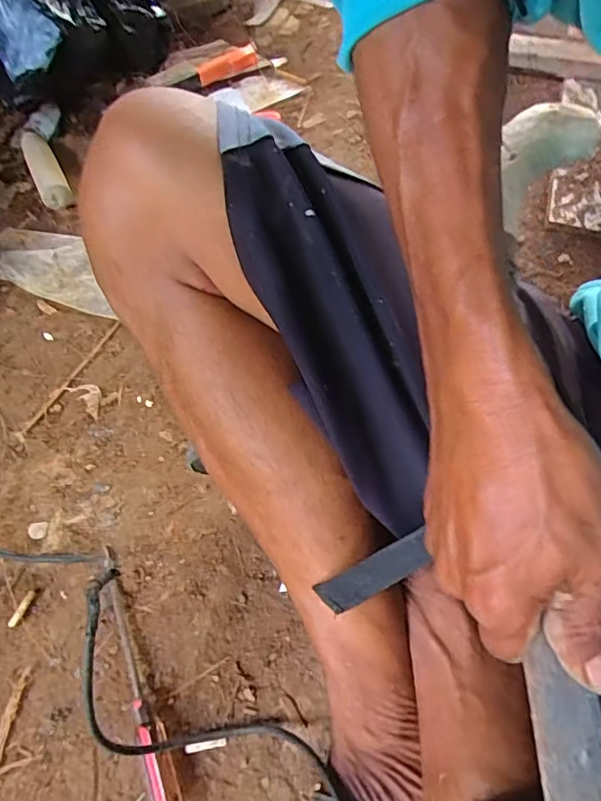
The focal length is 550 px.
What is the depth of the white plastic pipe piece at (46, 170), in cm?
71.0
